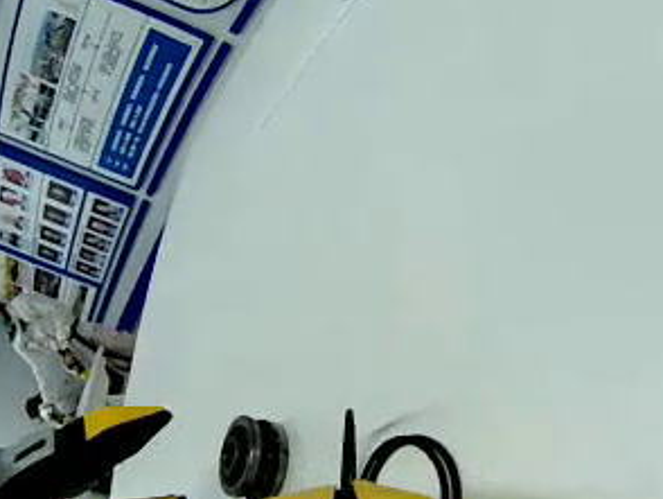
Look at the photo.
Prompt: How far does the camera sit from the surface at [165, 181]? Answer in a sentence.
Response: The distance between the camera and the surface at [165, 181] comes out to 282.8 cm.

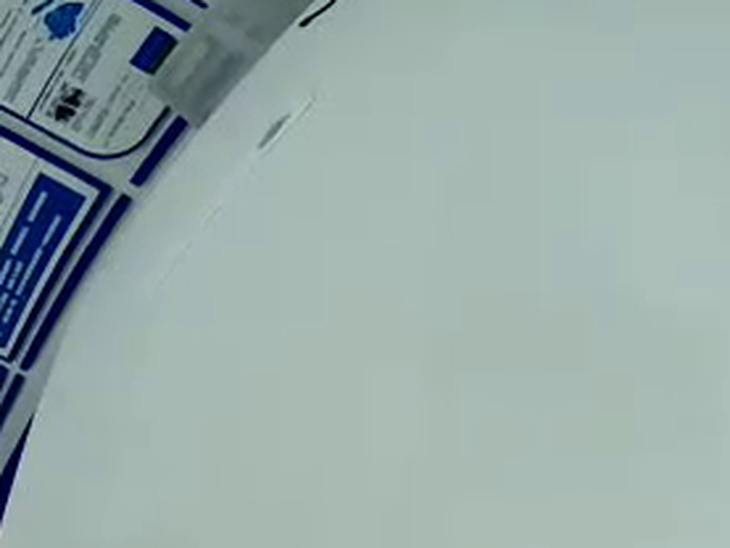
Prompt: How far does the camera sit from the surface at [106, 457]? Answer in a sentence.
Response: The distance between the camera and the surface at [106, 457] comes out to 34.8 cm.

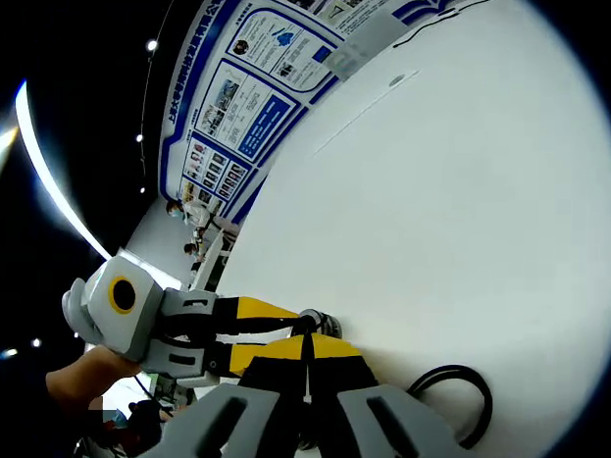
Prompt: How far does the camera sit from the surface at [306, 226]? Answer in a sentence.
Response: The distance between the camera and the surface at [306, 226] comes out to 27.5 cm.

